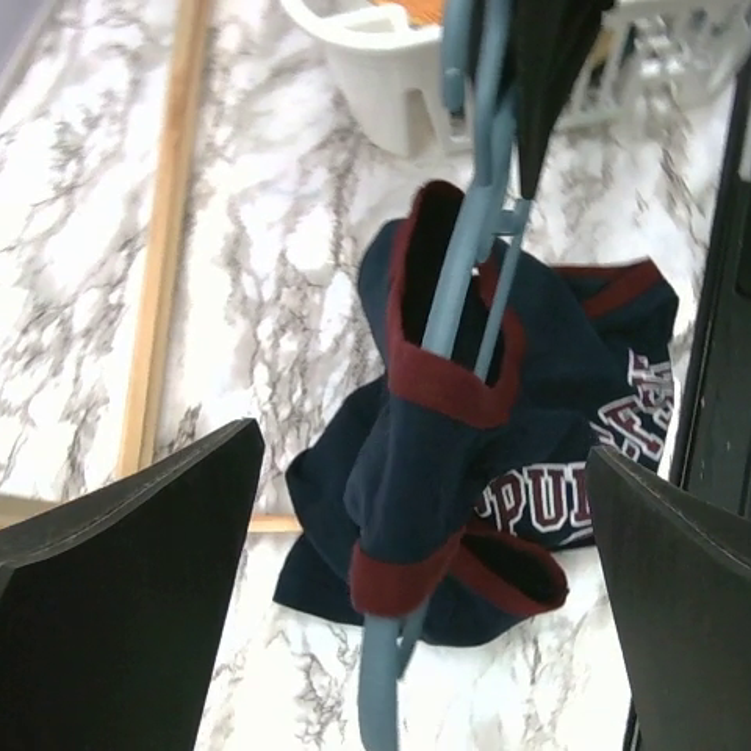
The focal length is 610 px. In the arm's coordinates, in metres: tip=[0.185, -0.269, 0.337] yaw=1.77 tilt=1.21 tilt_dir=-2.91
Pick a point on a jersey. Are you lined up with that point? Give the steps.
Jersey: pixel (437, 493)
Going straight down, the gripper lands at: (438, 498)
Offset right in the picture ≈ 0.000 m
Offset up in the picture ≈ 0.001 m
Picture right, in the arm's axes = (cos(yaw), sin(yaw)) = (cos(1.77), sin(1.77)) = (-0.198, 0.980)
Picture up, in the arm's axes = (-sin(yaw), cos(yaw)) = (-0.980, -0.198)
Move = offset right × picture right + offset up × picture up = 0.000 × (-0.198, 0.980) + 0.001 × (-0.980, -0.198) = (-0.001, 0.000) m
New position = tip + move = (0.185, -0.269) + (-0.001, 0.000) = (0.184, -0.269) m
Distance to move = √((-0.001)² + 0.000²) = 0.001 m
Lined up (within 0.02 m)? 0.001 < 0.02, so yes
